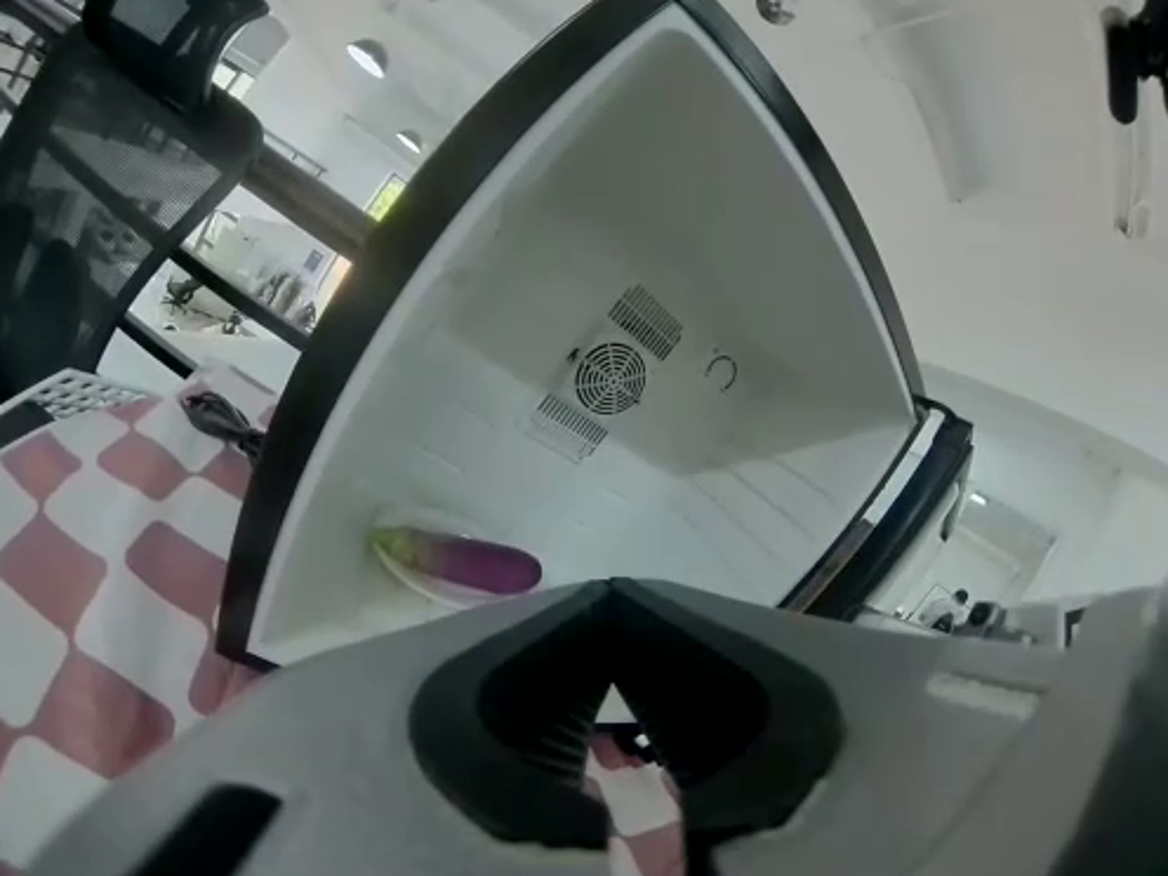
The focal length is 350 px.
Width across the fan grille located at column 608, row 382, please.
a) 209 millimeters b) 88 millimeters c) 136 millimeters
b
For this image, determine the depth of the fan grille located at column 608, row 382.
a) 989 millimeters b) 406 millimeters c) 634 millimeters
b
